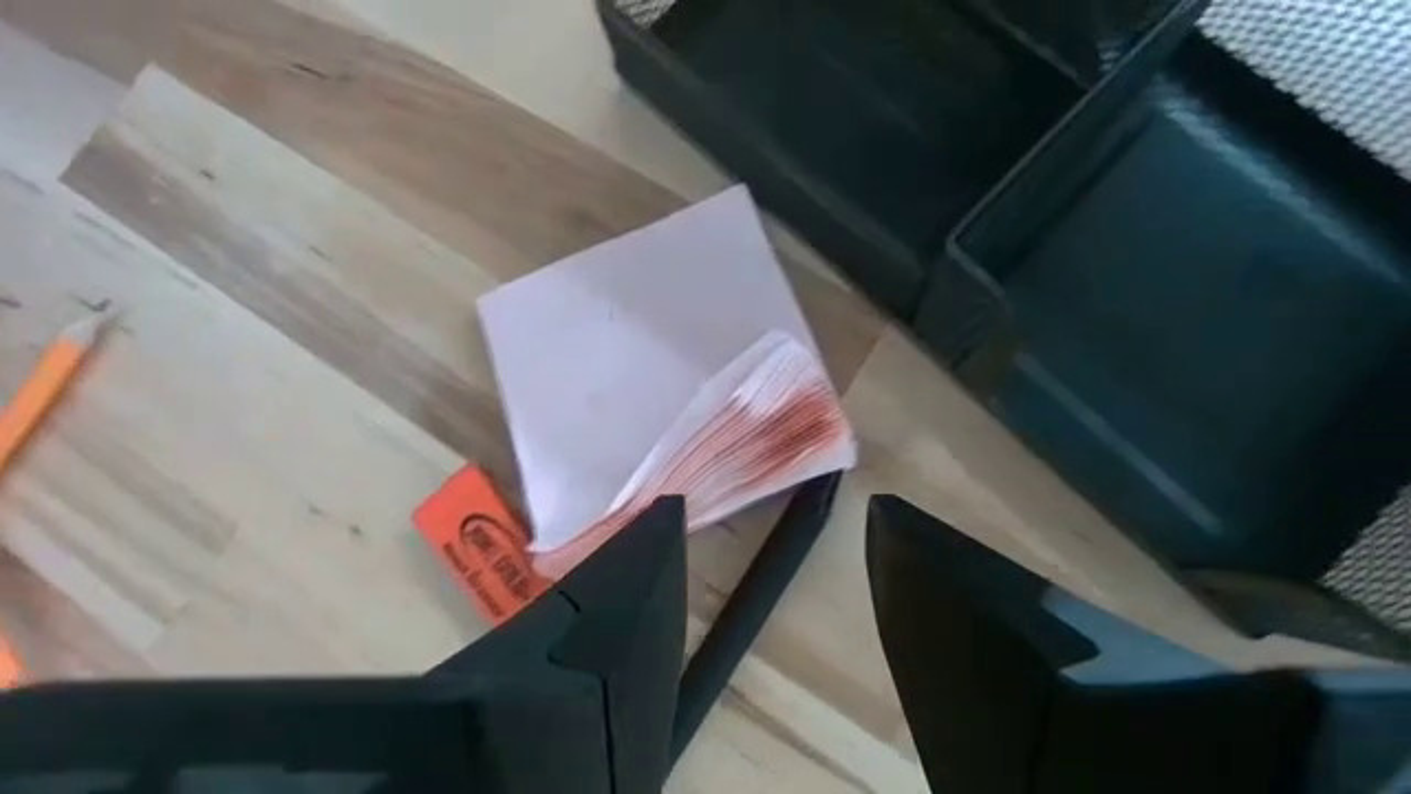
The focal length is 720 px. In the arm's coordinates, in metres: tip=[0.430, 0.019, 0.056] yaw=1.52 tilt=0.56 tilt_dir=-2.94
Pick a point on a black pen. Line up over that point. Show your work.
Black pen: pixel (739, 607)
Where the gripper would land: (803, 522)
Offset right in the picture: about -0.014 m
Offset up in the picture: about -0.019 m
Picture right, in the arm's axes = (cos(yaw), sin(yaw)) = (cos(1.52), sin(1.52)) = (0.051, 0.999)
Picture up, in the arm's axes = (-sin(yaw), cos(yaw)) = (-0.999, 0.051)
Move = offset right * picture right + offset up * picture up = -0.014 * (0.051, 0.999) + (-0.019) * (-0.999, 0.051) = (0.018, -0.015) m
Target = tip + move = (0.430, 0.019) + (0.018, -0.015) = (0.448, 0.004) m
Distance to move = sqrt(0.018^2 + (-0.015)^2) = 0.023 m
Lined up before moving (within 0.02 m)? 0.023 >= 0.02, so no
